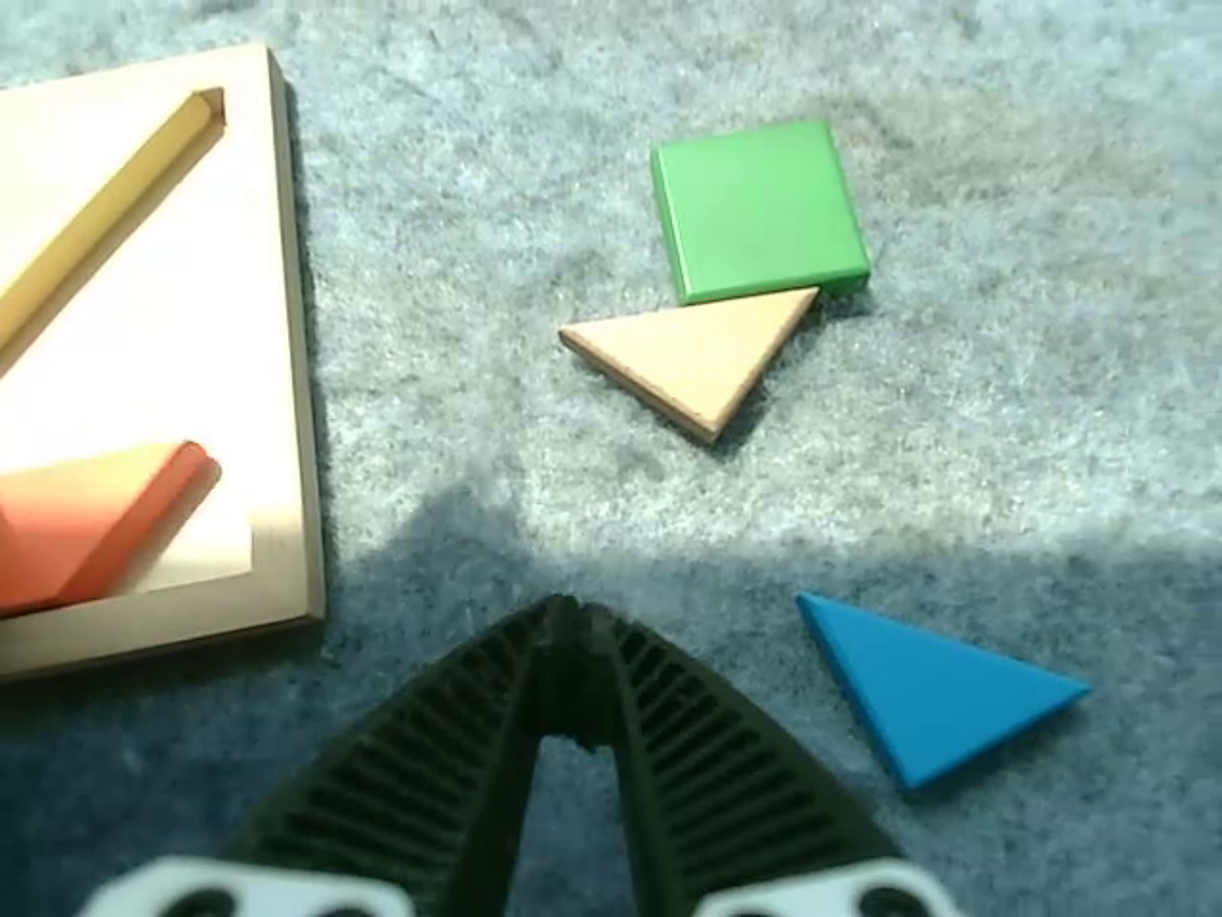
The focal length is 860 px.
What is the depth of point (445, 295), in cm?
17.0
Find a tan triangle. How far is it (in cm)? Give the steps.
Location: (697, 352)
Opposite edges: (687, 305), (708, 443)
Apparent size = √((708 - 687)² + (443 - 305)²) = 140 px
Physical size ≈ 2.6 cm
Distance from the camera = focal length × physical size / apparent size = 860 × 2.6 / 140 = 16.0 cm
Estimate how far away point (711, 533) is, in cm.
15.5
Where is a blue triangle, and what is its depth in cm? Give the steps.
Location: (936, 698)
Opposite edges: (897, 783), (945, 636)
Apparent size = √((945 - 897)² + (783 - 636)²) = 155 px
Physical size ≈ 2.5 cm
Distance from the camera = focal length × physical size / apparent size = 860 × 2.5 / 155 = 13.9 cm
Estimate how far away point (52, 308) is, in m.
0.170
